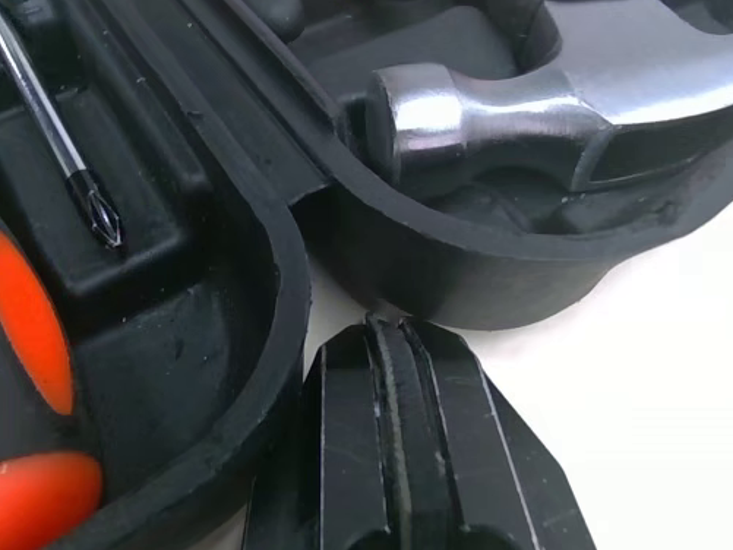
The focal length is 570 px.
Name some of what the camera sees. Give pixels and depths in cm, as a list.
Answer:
- hammer [571, 91]: 8.9 cm

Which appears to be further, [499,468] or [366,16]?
[366,16]

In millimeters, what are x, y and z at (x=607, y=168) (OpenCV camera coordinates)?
(39, -17, 94)

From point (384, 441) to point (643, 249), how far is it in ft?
0.154

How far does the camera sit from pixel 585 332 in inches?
4.08

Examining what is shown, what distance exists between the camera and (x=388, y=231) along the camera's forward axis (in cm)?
8.3

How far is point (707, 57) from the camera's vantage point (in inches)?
3.67

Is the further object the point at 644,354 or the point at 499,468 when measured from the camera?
the point at 644,354

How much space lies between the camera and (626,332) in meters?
0.103

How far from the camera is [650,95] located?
8.9cm

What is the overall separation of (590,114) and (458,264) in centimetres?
3.1

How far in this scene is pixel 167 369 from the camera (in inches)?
3.67

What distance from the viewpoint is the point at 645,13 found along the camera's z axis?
0.099m

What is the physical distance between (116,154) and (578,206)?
0.084 m

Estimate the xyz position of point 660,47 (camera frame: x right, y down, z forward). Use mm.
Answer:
(48, -38, 95)

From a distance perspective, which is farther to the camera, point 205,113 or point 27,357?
point 205,113

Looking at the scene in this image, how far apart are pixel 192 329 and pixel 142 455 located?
0.070ft

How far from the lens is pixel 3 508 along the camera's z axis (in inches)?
2.39
